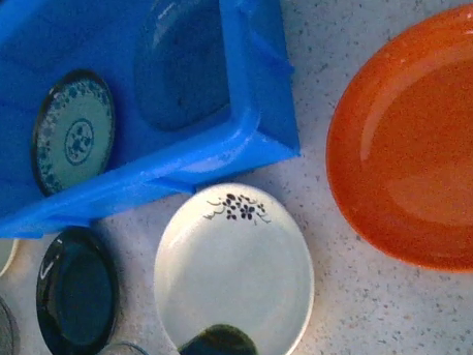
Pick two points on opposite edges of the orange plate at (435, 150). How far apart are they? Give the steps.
Actual size: about 14.6 cm
Edges: (429, 18), (429, 268)
Apparent size = 268 - 18 = 250 px
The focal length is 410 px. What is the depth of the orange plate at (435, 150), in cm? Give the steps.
Distance = focal length * actual size / apparent size = 410 * 14.6 / 250 = 23.9 cm
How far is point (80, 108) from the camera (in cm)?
46.2
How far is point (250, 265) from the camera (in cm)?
32.2
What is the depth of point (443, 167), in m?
0.240
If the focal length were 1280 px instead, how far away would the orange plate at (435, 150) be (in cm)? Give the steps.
Distance = focal length * actual size / apparent size = 1280 * 14.6 / 250 = 74.8 cm
